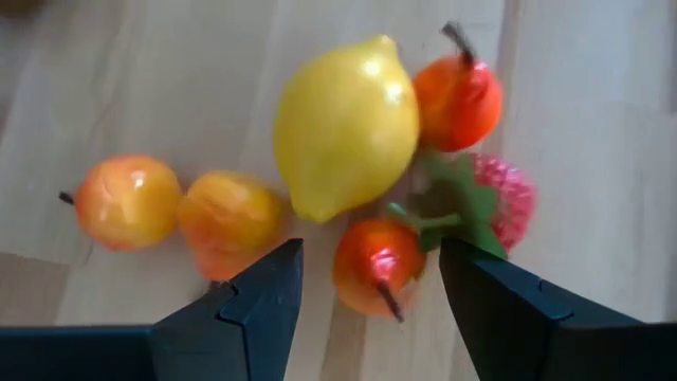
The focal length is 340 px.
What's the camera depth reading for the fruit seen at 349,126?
Approximately 92 mm
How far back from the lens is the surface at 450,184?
Approximately 101 mm
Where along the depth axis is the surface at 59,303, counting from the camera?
Approximately 121 mm
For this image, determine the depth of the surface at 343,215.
Approximately 124 mm
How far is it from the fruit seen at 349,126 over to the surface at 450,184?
Approximately 35 mm
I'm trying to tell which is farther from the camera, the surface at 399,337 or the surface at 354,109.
The surface at 399,337
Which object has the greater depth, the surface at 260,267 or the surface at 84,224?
The surface at 84,224
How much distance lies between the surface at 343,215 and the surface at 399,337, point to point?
Approximately 47 mm
